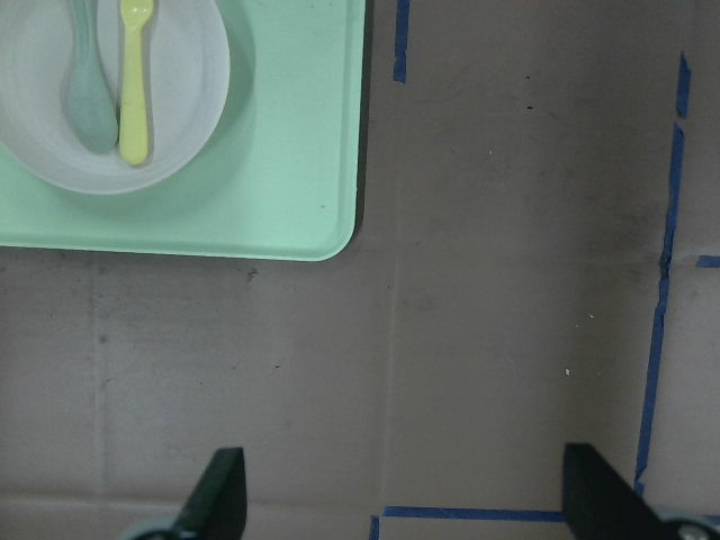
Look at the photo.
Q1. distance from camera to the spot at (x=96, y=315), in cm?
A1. Around 43.7 centimeters.

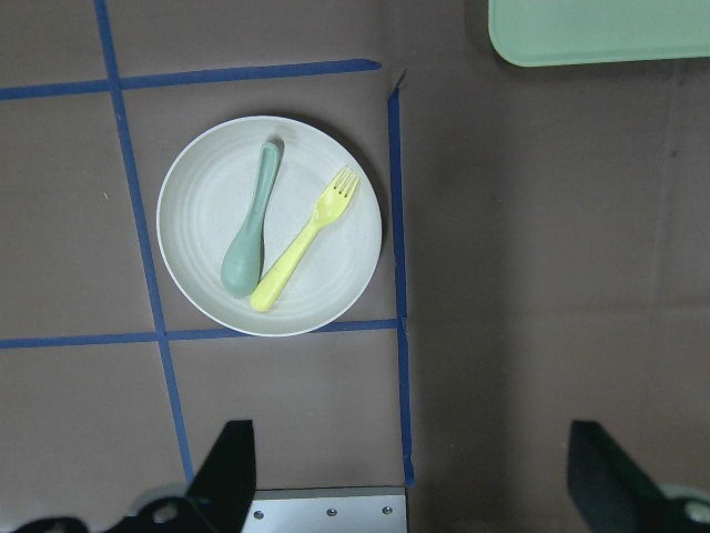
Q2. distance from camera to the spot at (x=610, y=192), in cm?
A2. Around 46.3 centimeters.

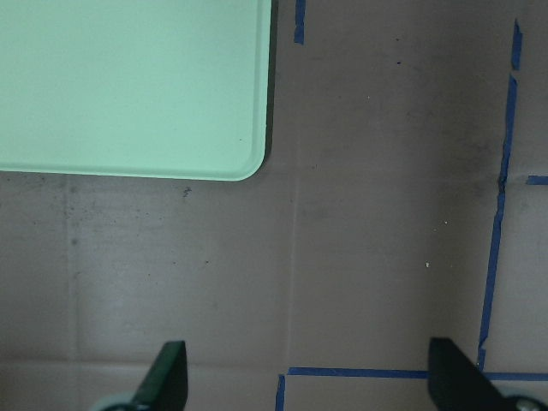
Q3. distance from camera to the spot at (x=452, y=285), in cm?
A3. Around 46.1 centimeters.

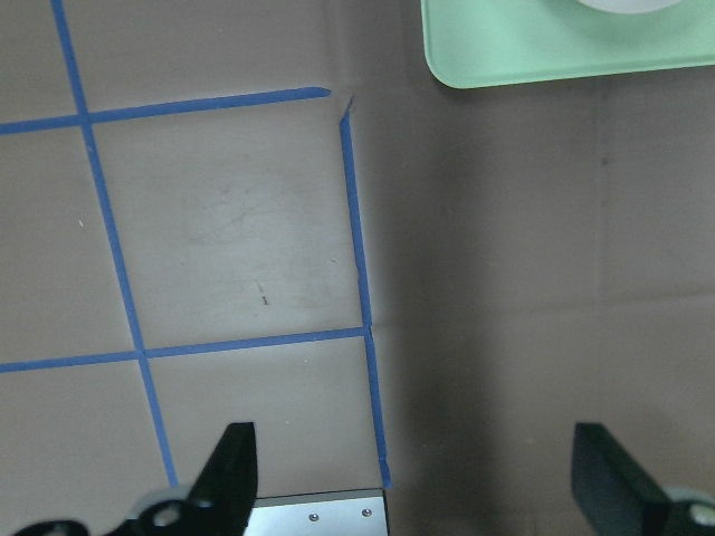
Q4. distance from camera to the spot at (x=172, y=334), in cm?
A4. Around 53.6 centimeters.

